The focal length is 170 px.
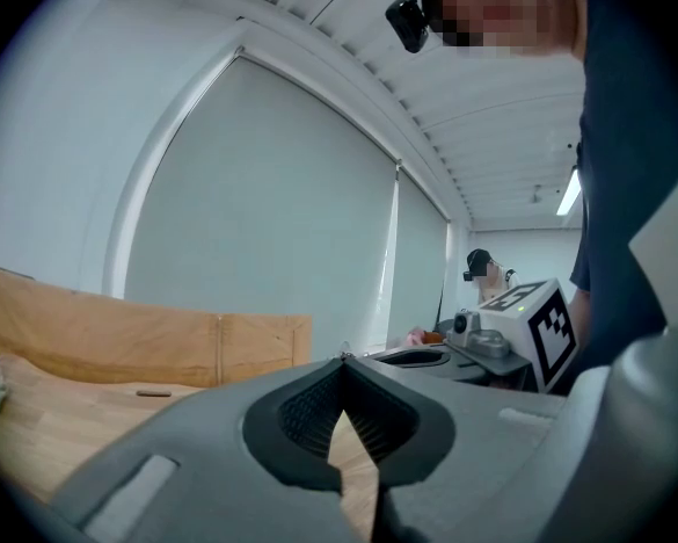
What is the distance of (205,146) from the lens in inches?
26.50

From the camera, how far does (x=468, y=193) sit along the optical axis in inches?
98.35

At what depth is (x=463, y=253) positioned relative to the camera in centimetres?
288.0

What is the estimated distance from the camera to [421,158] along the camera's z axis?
184.4 cm

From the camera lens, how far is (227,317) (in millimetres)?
597

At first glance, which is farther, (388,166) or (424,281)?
(424,281)

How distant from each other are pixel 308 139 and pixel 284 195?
495 millimetres

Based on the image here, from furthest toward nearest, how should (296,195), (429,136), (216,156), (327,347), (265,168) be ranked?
1. (429,136)
2. (327,347)
3. (296,195)
4. (265,168)
5. (216,156)

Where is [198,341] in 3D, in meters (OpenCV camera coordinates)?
(-0.510, 0.251, 0.516)

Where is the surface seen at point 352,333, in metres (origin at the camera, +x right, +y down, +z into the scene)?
(0.110, 0.501, 1.358)

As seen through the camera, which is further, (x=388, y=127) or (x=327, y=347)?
(x=388, y=127)

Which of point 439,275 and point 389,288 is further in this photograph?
point 439,275

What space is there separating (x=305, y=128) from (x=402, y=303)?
1819mm

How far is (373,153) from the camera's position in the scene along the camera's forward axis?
152.0cm

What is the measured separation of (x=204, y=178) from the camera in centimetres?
69.4

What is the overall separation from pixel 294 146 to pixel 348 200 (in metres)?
0.545

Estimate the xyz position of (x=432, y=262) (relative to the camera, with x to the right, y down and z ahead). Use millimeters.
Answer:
(1366, -131, 2352)

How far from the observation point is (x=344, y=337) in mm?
1307

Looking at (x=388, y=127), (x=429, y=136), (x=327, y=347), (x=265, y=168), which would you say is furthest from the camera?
(x=429, y=136)

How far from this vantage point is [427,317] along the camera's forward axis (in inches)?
88.62

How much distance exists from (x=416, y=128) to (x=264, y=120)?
5.728 feet

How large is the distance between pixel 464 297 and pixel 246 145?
3.736 meters

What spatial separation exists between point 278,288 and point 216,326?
0.437 meters
